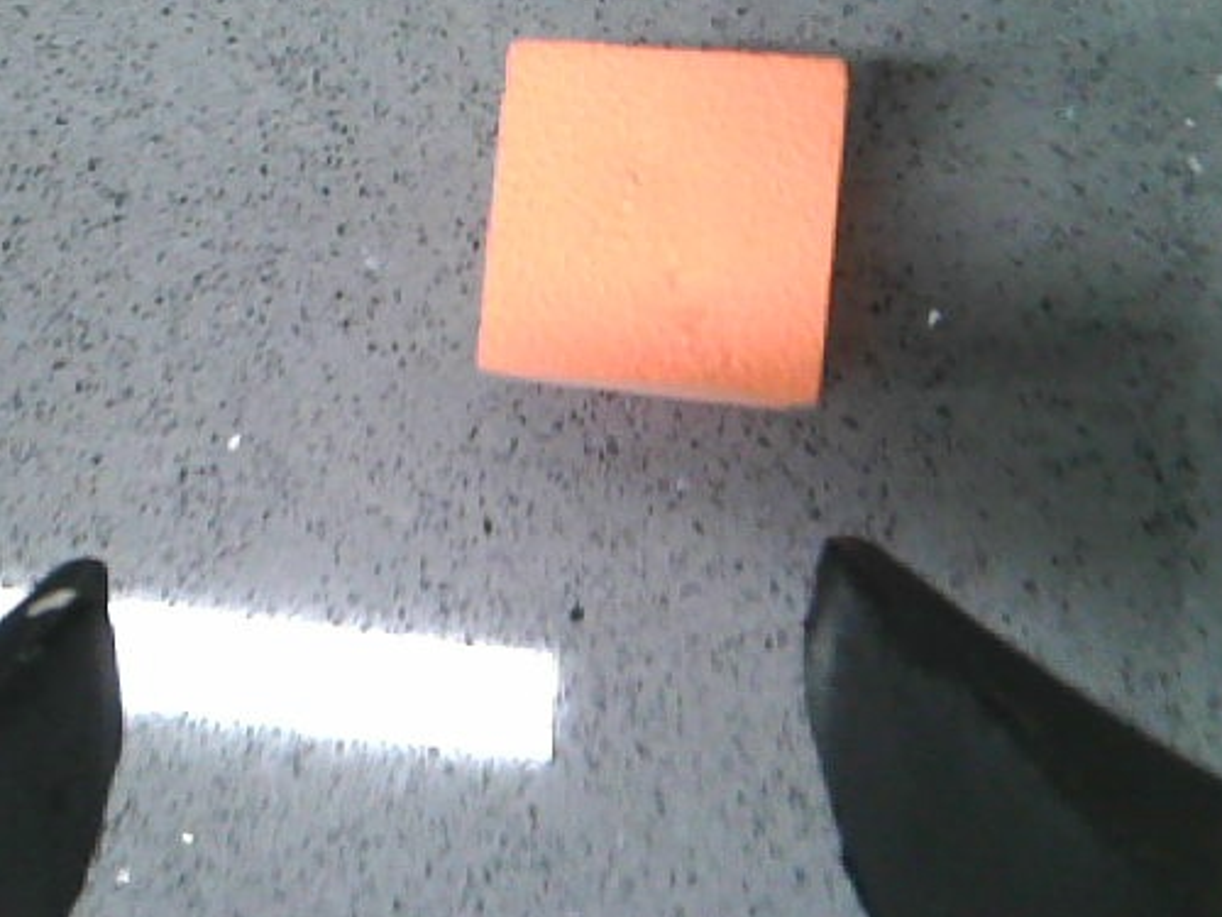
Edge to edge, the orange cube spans 5.8 cm.
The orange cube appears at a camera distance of 21.1 cm.
